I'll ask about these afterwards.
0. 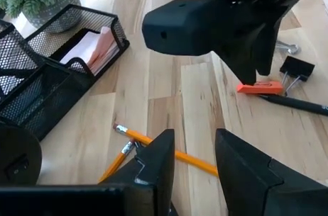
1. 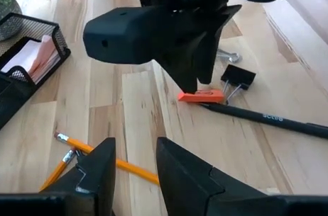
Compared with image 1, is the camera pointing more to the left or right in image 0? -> left
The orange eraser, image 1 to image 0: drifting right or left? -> right
